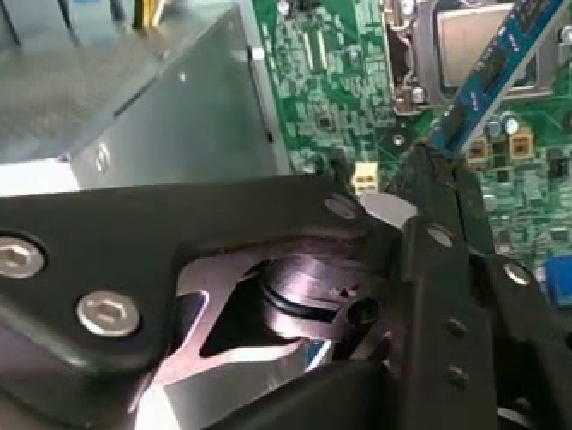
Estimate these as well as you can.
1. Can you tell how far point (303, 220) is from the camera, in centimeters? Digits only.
11.1
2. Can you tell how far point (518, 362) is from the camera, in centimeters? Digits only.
10.1
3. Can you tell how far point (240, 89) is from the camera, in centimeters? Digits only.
28.0
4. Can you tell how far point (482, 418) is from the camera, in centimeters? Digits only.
7.7
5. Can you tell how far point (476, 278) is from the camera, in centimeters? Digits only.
12.3
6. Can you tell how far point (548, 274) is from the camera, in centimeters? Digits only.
30.2
